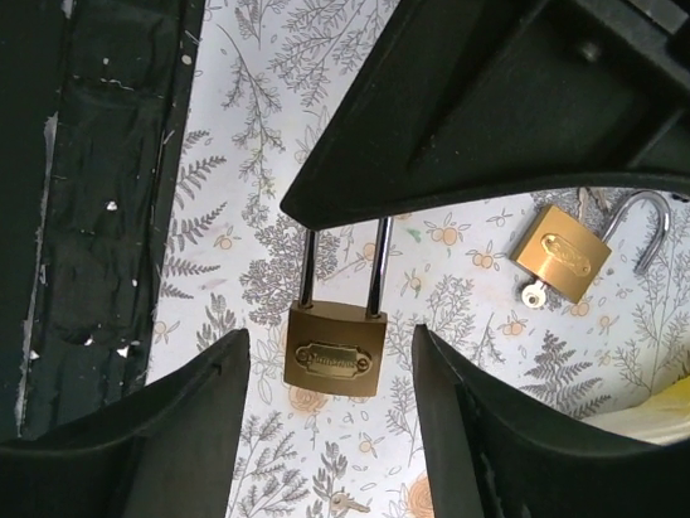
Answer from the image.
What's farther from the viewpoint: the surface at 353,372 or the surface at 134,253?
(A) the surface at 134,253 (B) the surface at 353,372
A
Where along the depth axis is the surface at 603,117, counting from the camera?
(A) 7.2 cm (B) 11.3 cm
B
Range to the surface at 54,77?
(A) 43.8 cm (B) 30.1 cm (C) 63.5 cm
B
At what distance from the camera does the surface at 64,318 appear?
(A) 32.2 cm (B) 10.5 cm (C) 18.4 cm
A
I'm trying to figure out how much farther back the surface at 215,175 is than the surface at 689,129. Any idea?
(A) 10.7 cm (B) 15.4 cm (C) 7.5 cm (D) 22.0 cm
D
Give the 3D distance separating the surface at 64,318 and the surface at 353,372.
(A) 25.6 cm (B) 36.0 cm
A
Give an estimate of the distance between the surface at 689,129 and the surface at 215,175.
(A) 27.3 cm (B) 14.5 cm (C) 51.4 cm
A
